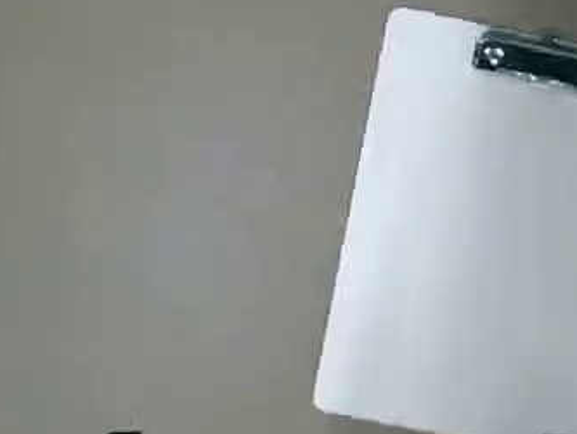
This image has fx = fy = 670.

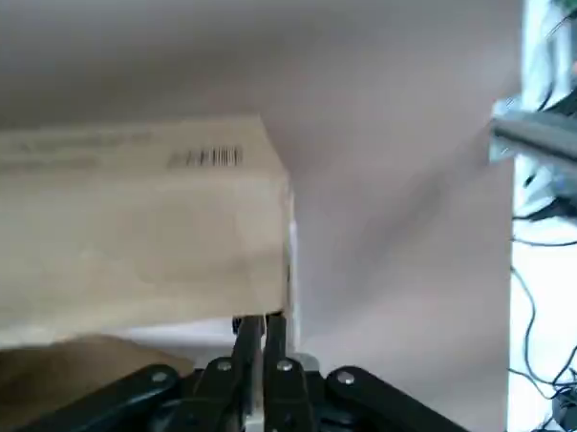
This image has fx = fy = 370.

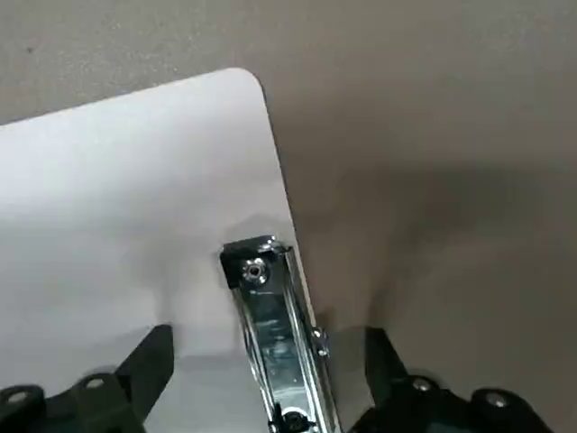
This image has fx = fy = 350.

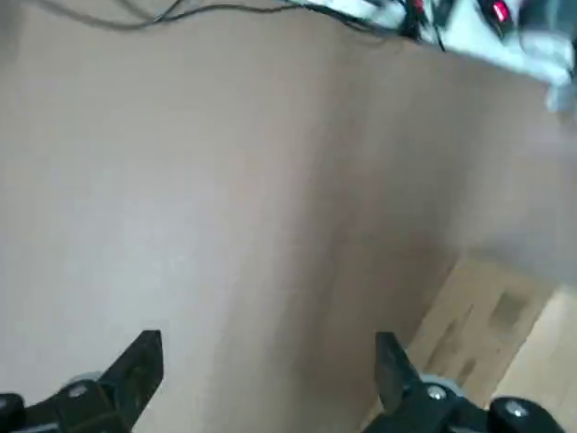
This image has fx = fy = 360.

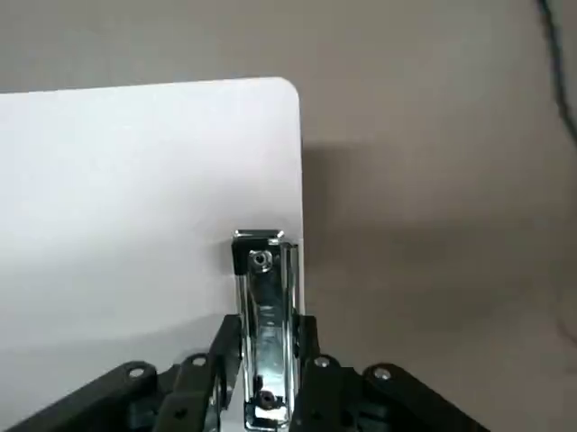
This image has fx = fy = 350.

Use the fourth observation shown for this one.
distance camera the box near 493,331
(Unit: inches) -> 18.4
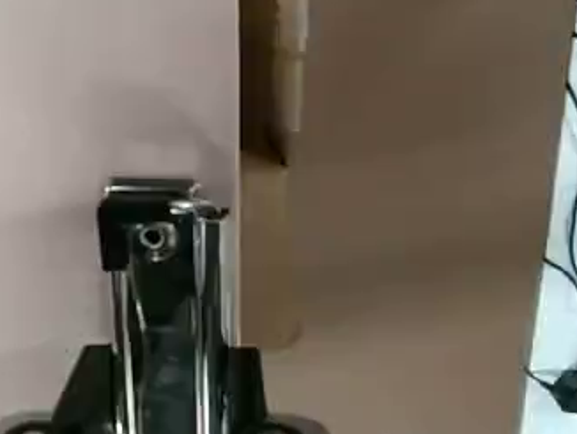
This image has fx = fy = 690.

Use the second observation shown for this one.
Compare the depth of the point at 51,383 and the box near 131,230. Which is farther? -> point at 51,383
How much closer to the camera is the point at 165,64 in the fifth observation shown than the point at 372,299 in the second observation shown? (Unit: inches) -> 11.9
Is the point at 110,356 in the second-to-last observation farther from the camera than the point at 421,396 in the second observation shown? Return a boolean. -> false
